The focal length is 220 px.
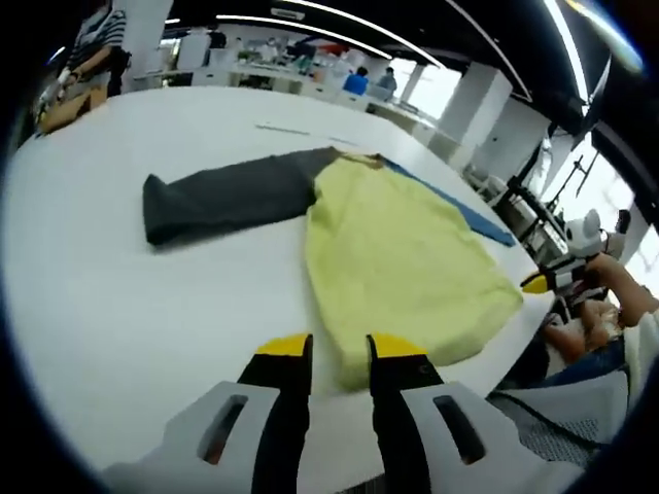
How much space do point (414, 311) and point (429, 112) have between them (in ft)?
18.634

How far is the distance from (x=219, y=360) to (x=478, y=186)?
3.455 meters

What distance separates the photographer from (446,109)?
3523 millimetres

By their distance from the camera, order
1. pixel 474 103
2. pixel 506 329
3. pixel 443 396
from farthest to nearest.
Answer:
pixel 474 103 → pixel 506 329 → pixel 443 396

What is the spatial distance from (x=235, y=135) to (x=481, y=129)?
14.989ft

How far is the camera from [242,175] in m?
0.262

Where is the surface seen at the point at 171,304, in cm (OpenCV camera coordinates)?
(-12.7, 4.7, 12.6)

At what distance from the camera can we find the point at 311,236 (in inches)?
8.74

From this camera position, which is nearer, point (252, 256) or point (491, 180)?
point (252, 256)

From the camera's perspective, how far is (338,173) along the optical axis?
0.350 metres

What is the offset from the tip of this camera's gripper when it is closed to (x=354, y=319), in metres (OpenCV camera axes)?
(0.016, 0.014, 0.052)

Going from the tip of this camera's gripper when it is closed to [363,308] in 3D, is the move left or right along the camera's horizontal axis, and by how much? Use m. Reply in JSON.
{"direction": "right", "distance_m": 0.025}

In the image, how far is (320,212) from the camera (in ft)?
0.789

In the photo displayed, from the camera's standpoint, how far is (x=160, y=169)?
21.9 centimetres

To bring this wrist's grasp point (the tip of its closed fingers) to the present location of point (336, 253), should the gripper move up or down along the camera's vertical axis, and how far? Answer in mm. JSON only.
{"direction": "up", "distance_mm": 39}

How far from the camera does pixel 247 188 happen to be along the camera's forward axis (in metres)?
0.245

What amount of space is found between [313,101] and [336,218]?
82.8cm

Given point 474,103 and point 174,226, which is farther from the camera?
point 474,103

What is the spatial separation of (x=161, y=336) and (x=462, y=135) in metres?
4.505

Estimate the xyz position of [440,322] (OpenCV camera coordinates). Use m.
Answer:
(0.104, 0.082, 0.196)

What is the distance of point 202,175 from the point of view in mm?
237

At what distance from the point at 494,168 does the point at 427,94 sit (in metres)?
2.573

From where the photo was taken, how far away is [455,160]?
3.466m

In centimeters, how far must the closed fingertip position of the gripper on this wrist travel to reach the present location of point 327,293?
6.2

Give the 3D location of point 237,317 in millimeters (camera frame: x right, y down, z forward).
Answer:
(-75, 56, 143)

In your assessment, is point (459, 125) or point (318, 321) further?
point (459, 125)

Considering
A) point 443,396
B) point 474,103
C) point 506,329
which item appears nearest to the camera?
point 443,396
